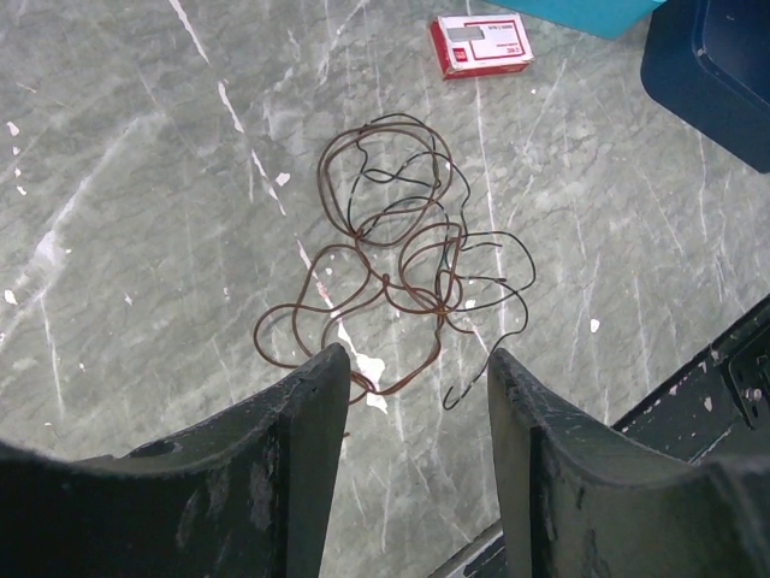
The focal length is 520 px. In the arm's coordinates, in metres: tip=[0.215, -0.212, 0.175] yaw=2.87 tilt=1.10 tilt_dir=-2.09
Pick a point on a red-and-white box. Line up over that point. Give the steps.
Red-and-white box: at (480, 42)
Where the gripper would land: (302, 361)
Gap right in the picture ≈ 0.104 m
Gap up in the picture ≈ 0.218 m
Picture right, in the arm's axes = (cos(yaw), sin(yaw)) = (cos(2.87), sin(2.87)) = (-0.963, 0.268)
Picture up, in the arm's axes = (-sin(yaw), cos(yaw)) = (-0.268, -0.963)
Move = gap right × picture right + gap up × picture up = 0.104 × (-0.963, 0.268) + 0.218 × (-0.268, -0.963) = (-0.159, -0.182) m
Target = tip + move = (0.215, -0.212) + (-0.159, -0.182) = (0.056, -0.394) m
Distance to move = √((-0.159)² + (-0.182)²) = 0.242 m
Lined up before the move (within 0.02 m)? 0.242 ≥ 0.02, so no
